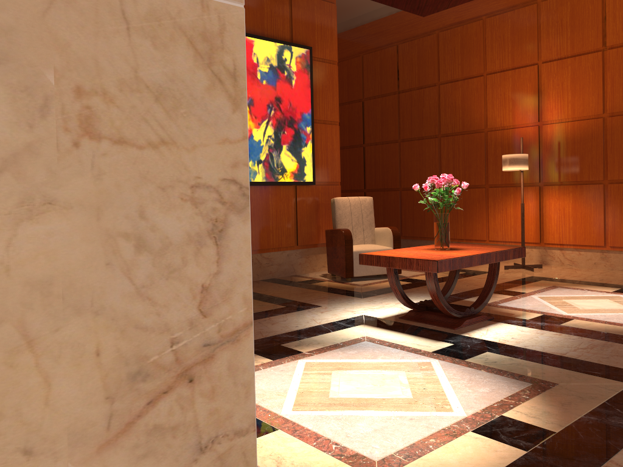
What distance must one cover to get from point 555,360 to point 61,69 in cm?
322

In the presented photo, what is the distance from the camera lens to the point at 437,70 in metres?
8.32

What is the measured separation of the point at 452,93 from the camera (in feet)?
26.6

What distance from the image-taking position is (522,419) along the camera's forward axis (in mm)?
2299

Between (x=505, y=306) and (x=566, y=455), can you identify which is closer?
(x=566, y=455)

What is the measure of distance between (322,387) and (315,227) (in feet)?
13.9

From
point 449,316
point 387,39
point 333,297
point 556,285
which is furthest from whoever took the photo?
point 387,39

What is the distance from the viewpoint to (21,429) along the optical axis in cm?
47

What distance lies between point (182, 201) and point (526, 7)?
305 inches

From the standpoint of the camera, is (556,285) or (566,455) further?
(556,285)

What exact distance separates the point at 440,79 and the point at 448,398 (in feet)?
21.5

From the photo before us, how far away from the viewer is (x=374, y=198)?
9394mm

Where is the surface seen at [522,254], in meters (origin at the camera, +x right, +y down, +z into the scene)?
(1.67, 0.34, 4.27)

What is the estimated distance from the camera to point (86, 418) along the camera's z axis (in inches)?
20.0

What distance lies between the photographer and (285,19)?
6597 mm

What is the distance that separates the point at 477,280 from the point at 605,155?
228 cm

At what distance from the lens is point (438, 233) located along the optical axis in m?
4.19

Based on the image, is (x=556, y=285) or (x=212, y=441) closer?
(x=212, y=441)

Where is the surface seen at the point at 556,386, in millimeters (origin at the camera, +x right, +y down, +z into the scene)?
(1222, 869, 2683)

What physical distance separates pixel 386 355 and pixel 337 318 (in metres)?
1.04

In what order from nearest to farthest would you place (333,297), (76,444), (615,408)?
(76,444) < (615,408) < (333,297)

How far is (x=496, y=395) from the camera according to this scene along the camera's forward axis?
258 cm

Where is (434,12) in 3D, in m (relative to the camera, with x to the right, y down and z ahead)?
(1.56, -2.53, 6.85)
